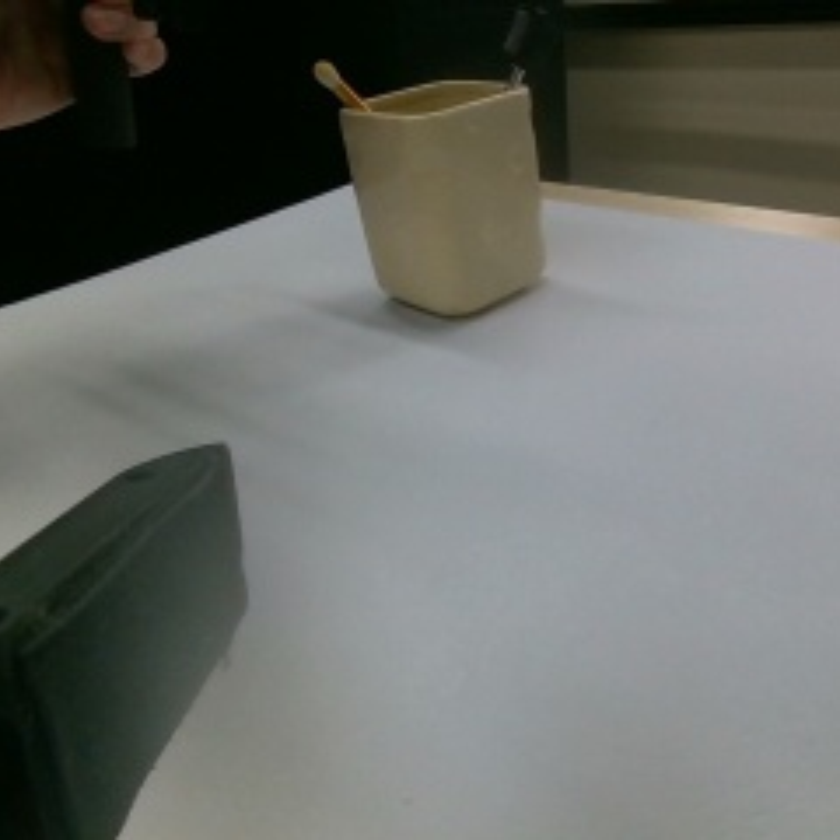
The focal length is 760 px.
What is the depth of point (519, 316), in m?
0.416
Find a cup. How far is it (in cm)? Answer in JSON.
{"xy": [446, 194], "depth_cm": 38.0}
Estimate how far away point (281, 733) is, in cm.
20.7
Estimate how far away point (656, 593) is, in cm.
23.4
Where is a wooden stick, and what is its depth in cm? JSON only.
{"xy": [337, 85], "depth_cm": 39.8}
